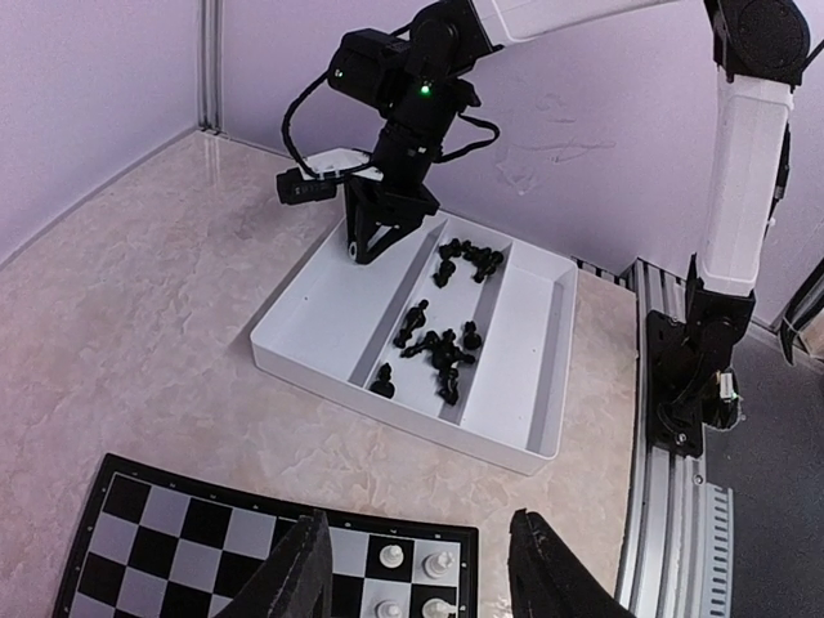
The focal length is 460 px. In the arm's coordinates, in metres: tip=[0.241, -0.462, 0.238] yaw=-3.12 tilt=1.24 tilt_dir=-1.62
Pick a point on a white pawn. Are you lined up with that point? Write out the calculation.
White pawn: at (439, 563)
Where the gripper would land, going straight down: below the image
Error right in the image ≈ 0.054 m
Error up in the image ≈ 0.041 m
Image right, in the arm's axes = (cos(yaw), sin(yaw)) = (cos(-3.12), sin(-3.12)) = (-1.000, -0.022)
Image up, in the arm's axes = (-sin(yaw), cos(yaw)) = (0.022, -1.000)
Move = error right × image right + error up × image up = 0.054 × (-1.000, -0.022) + 0.041 × (0.022, -1.000) = (-0.053, -0.042) m
Goal = tip + move = (0.241, -0.462) + (-0.053, -0.042) = (0.188, -0.504) m
Distance to move = √((-0.053)² + (-0.042)²) = 0.068 m
Lined up (within 0.02 m)? 0.068 ≥ 0.02, so no
